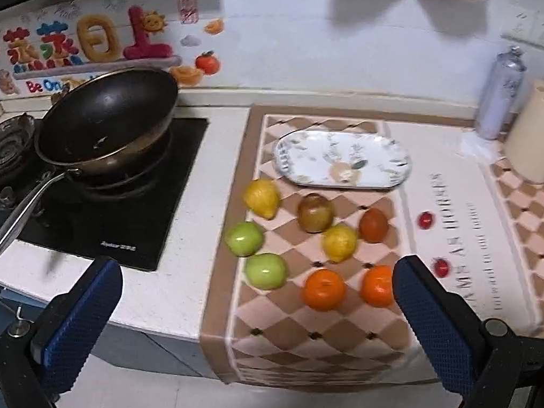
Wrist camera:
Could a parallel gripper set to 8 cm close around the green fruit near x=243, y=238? Yes
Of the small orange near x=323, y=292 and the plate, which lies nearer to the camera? The small orange
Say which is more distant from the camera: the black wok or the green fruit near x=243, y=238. The black wok
